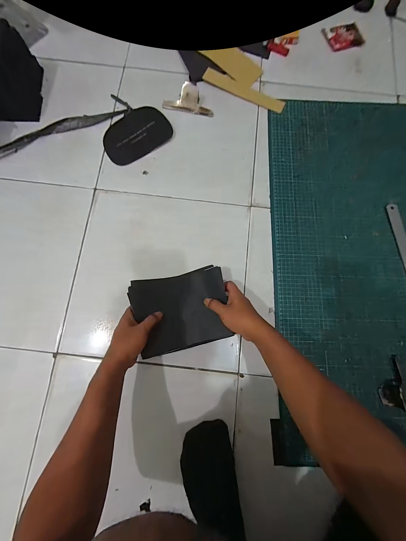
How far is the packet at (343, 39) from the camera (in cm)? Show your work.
Edge pixels: (326, 41), (360, 33)
Actual span ≈ 10.8 cm
Span in pixels = sqrt((360 - 326)^2 + (41 - 33)^2) = 35 px
Focal length ≈ 220 px
Depth = focal length * actual span / span in pixels = 220 * 10.8 / 35 = 67.9 cm
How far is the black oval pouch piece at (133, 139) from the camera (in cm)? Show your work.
Edge pixels: (106, 153), (165, 116)
Actual span ≈ 18.7 cm
Span in pixels = sqrt((165 - 106)^2 + (153 - 116)^2) = 70 px
Depth = focal length * actual span / span in pixels = 220 * 18.7 / 70 = 58.8 cm
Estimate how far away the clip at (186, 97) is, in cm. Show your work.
Edge pixels: (162, 104), (213, 114)
Actual span ≈ 14.2 cm
Span in pixels = sqrt((213 - 162)^2 + (114 - 104)^2) = 52 px
Depth = focal length * actual span / span in pixels = 220 * 14.2 / 52 = 60.1 cm
